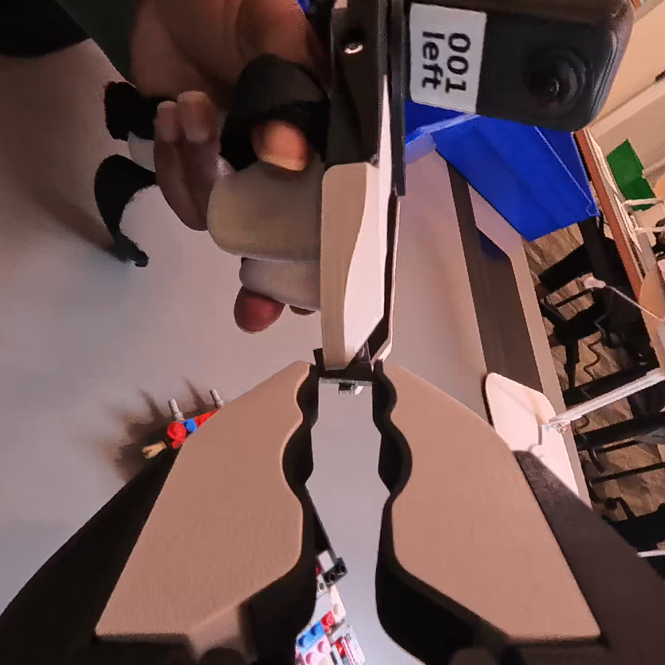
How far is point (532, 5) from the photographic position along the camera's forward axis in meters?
0.187

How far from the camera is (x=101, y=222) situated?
24.4cm

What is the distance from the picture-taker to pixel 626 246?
66.43 inches

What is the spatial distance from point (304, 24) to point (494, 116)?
90 mm

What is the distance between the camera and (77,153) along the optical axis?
25.3 cm

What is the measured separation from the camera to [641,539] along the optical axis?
1974 millimetres

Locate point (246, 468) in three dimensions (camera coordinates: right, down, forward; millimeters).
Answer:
(-16, 26, 88)

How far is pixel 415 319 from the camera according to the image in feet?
1.378

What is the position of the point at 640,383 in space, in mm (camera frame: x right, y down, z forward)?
(282, 51, 425)

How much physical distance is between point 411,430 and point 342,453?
0.650ft

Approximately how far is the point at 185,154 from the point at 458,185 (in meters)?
0.511

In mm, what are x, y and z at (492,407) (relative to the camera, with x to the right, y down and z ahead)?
(155, 76, 448)

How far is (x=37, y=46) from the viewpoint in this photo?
0.260 m

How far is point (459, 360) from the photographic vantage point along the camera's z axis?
44.9 cm

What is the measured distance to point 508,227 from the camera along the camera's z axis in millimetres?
734
